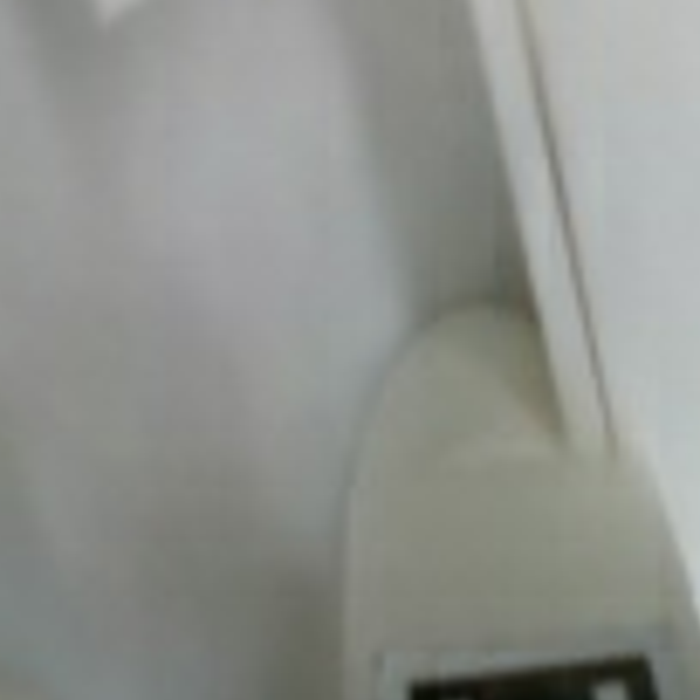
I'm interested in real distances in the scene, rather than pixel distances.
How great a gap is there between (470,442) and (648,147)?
0.03 meters

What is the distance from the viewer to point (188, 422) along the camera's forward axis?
13.9 centimetres

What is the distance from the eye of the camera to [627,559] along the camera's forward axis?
0.286 feet

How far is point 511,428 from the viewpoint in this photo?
4.40 inches

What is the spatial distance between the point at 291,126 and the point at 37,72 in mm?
29

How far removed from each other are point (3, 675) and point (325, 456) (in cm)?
4.4

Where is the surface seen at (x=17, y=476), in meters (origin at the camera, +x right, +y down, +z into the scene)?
(-0.040, 0.009, 0.141)

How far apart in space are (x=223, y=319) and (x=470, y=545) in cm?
5.4

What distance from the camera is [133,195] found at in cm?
13.4

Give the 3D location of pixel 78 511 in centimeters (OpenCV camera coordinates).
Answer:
(-3.3, 1.1, 14.2)

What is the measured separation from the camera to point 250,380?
13.8 cm

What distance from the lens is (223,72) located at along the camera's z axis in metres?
0.13

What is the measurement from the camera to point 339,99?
0.13 meters

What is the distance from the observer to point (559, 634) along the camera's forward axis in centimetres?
8.2

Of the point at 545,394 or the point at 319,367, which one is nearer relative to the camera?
the point at 545,394

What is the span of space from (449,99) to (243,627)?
47 millimetres

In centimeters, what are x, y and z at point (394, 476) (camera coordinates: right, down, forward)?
(0.4, 0.7, 10.2)

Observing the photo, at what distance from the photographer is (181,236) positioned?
0.14m

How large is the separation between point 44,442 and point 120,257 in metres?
0.02
